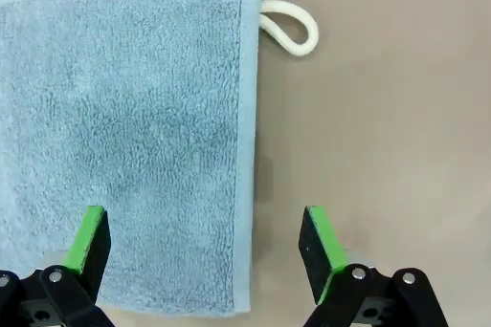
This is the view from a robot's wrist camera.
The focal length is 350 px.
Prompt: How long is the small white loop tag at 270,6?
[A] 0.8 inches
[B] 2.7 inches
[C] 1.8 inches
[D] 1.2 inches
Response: D

